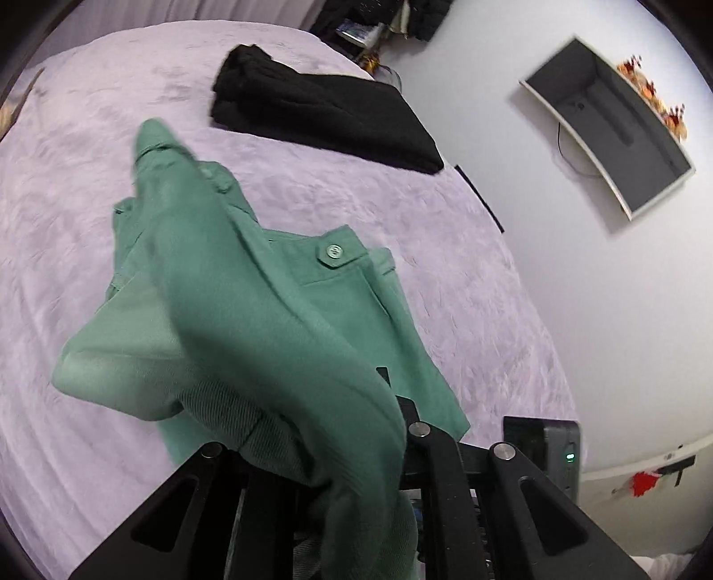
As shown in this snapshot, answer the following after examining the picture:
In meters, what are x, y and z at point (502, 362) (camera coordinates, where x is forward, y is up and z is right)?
(0.365, -0.086, 0.214)

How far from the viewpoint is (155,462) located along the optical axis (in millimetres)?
151

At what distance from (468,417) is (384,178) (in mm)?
374

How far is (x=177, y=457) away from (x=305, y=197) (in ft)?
1.017

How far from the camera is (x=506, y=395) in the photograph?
34.4 centimetres

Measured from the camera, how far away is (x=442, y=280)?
377 mm

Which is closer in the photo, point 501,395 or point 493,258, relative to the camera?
point 501,395

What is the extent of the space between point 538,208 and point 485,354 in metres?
1.014

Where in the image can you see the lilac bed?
(80, 232)

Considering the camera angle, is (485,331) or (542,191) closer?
(485,331)

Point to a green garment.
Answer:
(312,312)

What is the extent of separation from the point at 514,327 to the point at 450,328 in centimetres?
14.4

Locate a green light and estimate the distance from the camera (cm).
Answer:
(570,457), 11.2 cm

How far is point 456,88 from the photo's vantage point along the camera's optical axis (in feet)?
3.477

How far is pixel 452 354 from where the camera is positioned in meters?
0.336

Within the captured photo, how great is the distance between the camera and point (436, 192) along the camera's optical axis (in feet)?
1.498

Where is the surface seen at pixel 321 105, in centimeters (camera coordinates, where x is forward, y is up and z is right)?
(32.2, 28.7, -5.4)

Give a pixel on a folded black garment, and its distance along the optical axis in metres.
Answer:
(321,116), 0.333 metres

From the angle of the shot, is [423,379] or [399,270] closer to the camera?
[423,379]

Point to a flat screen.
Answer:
(615,130)

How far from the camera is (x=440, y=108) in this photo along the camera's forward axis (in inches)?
46.80

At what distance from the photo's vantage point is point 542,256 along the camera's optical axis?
1.031 m
